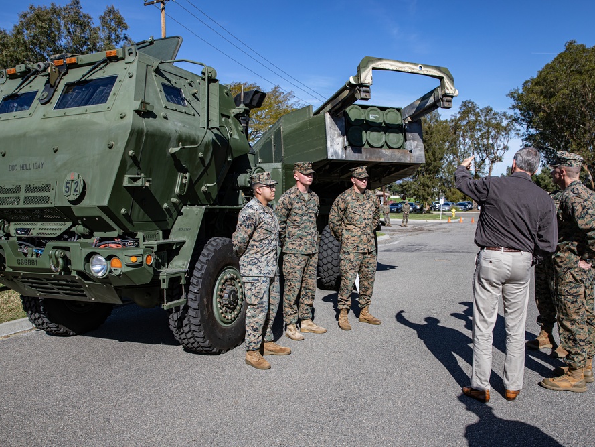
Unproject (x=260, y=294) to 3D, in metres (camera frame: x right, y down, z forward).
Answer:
(-0.34, 0.65, 4.45)

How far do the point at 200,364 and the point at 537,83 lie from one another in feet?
114

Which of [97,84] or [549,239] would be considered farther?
[97,84]

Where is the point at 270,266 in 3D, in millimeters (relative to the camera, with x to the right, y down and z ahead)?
(-256, 401, 4511)

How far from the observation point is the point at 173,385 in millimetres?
4090

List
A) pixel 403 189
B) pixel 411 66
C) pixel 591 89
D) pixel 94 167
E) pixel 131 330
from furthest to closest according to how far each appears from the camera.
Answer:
1. pixel 403 189
2. pixel 591 89
3. pixel 411 66
4. pixel 131 330
5. pixel 94 167

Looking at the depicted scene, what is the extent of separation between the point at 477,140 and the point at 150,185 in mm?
54484

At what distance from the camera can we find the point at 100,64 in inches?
192

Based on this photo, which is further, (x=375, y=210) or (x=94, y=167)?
(x=375, y=210)

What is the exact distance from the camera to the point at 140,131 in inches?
168

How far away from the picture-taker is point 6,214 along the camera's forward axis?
15.4 feet

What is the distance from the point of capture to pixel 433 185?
3815cm

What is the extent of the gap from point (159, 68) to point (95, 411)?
10.8 ft

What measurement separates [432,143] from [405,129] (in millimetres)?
26391

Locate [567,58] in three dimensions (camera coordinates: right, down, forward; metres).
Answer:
(17.56, -10.69, 30.84)

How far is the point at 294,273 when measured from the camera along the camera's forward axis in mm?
5244

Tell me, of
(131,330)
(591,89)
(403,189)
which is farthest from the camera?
(403,189)

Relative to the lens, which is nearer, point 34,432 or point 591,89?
point 34,432

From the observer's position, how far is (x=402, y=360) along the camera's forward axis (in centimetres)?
455

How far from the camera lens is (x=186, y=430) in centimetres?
330

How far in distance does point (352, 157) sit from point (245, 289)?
347 centimetres

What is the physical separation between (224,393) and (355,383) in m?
1.09

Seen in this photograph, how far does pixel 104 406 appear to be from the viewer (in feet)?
12.2
